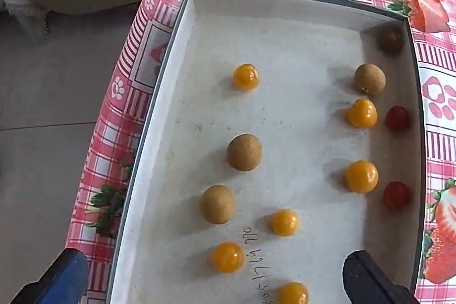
Question: How wide is the brown fruit at (245, 149) where the fingers would close on it? In centimetres, please.
Answer: 2.5

Question: hey which is further back, the red tomato at (397, 194) or the shallow white tray
Answer: shallow white tray

Question: Tell me the distance from the camera to the brown fruit at (245, 149). In centimetres, please.
Answer: 21.3

